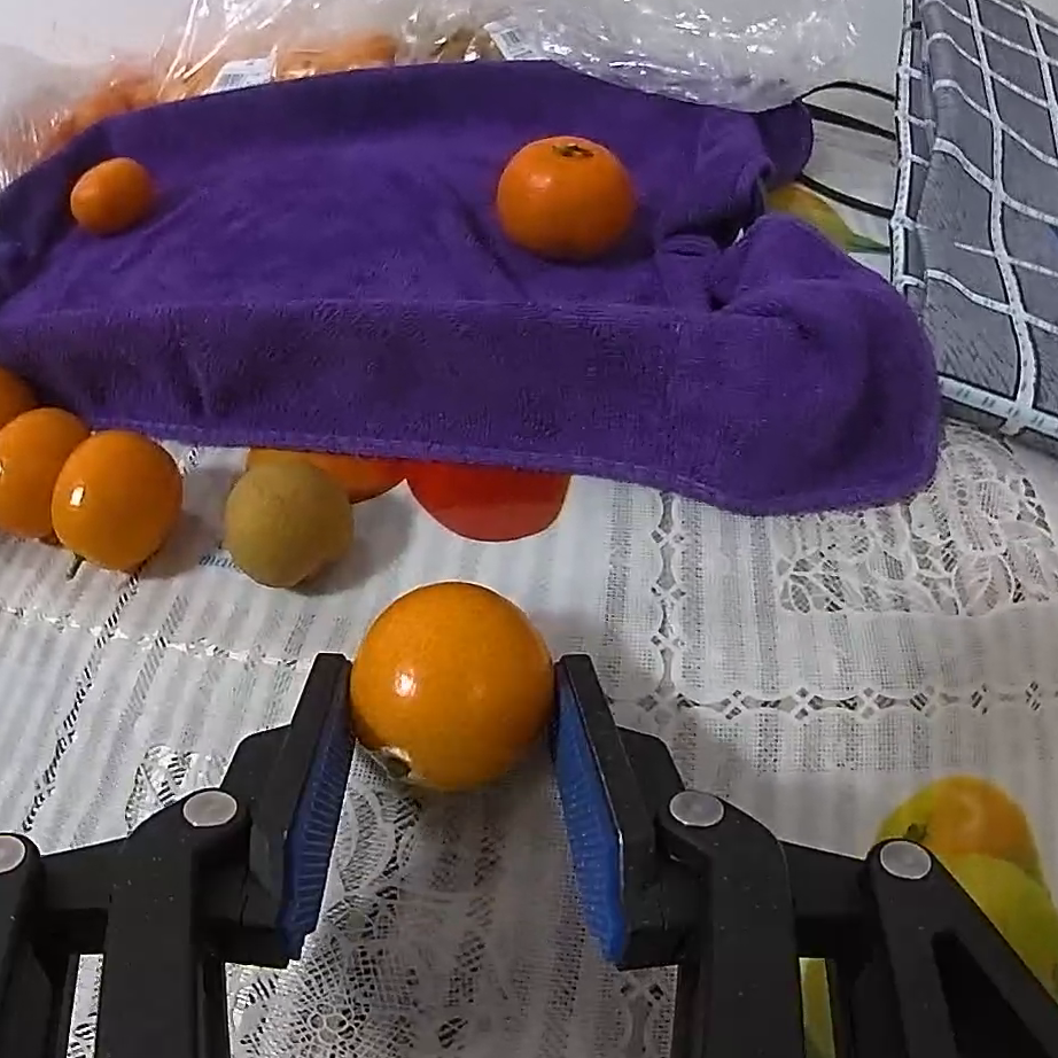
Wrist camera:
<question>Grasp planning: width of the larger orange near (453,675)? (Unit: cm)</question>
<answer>3 centimetres.</answer>
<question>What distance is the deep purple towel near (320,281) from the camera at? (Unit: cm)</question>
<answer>22 centimetres.</answer>
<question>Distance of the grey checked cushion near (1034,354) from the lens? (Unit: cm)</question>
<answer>14 centimetres.</answer>
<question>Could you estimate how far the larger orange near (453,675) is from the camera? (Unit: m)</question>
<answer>0.10 metres.</answer>
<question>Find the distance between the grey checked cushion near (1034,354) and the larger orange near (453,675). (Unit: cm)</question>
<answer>17 centimetres.</answer>
